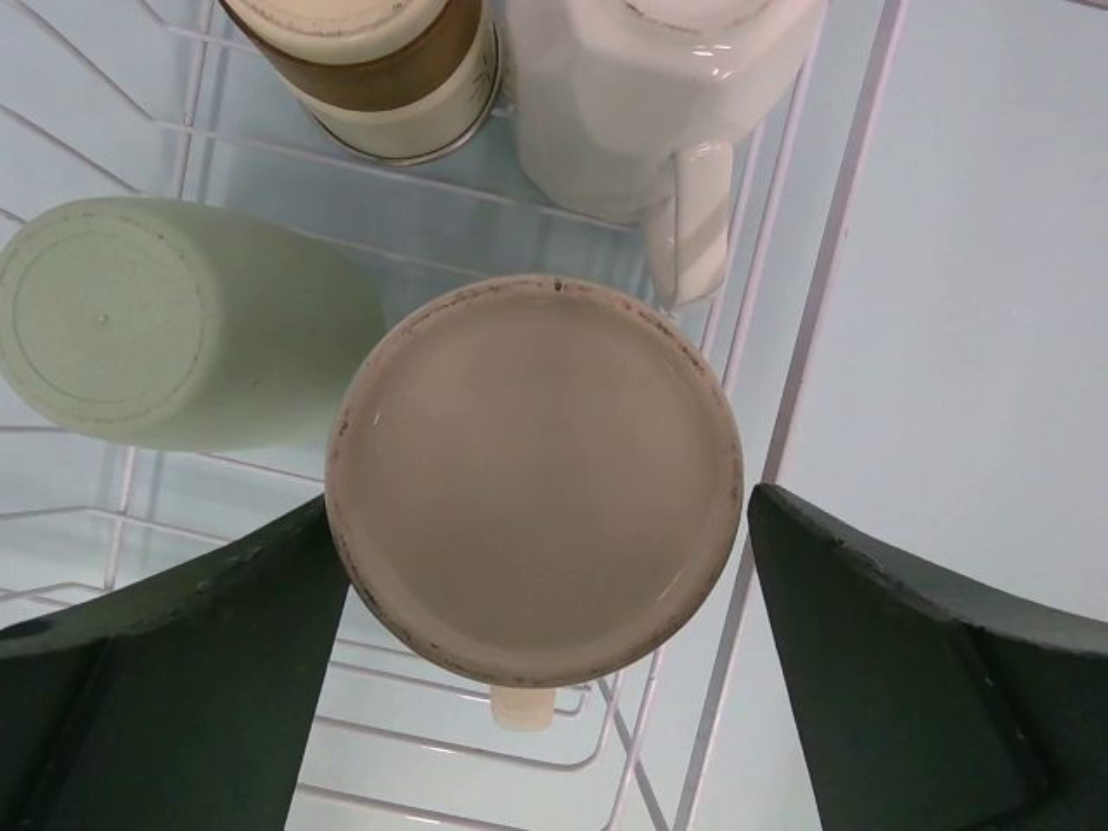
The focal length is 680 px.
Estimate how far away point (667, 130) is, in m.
0.162
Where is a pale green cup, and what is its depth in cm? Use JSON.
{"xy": [167, 324], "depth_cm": 14.8}
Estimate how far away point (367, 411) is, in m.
0.119
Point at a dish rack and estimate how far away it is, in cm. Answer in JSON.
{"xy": [182, 113], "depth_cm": 26.2}
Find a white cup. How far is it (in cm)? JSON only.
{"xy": [636, 94], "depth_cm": 15.1}
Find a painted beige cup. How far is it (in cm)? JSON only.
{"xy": [532, 489], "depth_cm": 12.3}
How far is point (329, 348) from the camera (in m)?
0.203
